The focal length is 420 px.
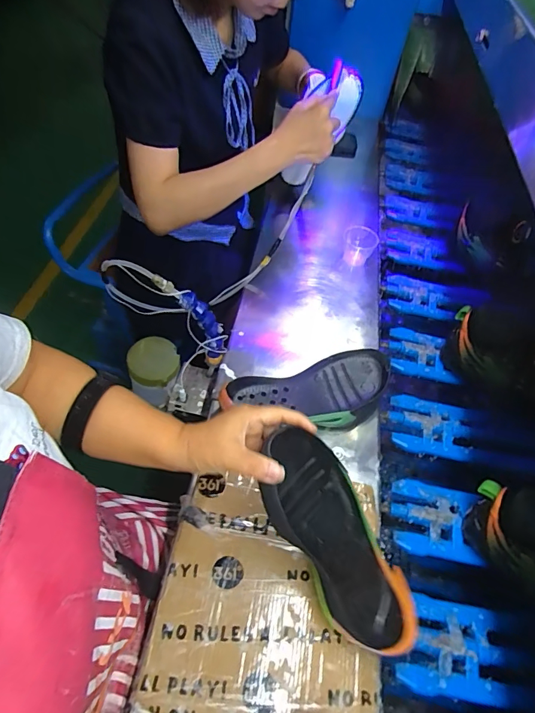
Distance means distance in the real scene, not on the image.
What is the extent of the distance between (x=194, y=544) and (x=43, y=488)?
26.8cm

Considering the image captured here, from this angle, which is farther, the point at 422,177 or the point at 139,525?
the point at 422,177

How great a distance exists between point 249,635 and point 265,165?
62.5 centimetres

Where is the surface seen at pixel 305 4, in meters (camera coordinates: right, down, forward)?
(0.090, -0.838, 0.996)

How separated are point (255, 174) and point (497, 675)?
0.722m

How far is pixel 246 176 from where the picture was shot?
25.86 inches

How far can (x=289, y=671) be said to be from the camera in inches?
16.29

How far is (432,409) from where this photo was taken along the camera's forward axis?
66.3 cm

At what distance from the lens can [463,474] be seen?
2.601ft

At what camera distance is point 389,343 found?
2.422 ft

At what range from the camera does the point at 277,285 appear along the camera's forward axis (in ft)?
2.534

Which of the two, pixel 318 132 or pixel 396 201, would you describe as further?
pixel 396 201

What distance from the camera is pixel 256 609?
444mm

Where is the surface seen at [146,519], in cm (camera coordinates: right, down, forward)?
(-15.9, 21.4, 55.0)

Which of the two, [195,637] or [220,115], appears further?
[220,115]

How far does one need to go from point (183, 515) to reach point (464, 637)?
1.149 feet

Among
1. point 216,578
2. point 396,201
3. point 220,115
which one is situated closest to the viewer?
point 216,578

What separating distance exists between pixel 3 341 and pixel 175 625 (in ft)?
1.061

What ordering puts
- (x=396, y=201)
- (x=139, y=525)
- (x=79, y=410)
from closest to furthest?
1. (x=79, y=410)
2. (x=139, y=525)
3. (x=396, y=201)

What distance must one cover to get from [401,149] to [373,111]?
16.6 cm

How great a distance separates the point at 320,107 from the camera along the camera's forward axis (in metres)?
0.618

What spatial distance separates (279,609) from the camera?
1.463ft

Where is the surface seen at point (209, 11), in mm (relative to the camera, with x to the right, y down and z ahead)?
(-85, -504, 611)
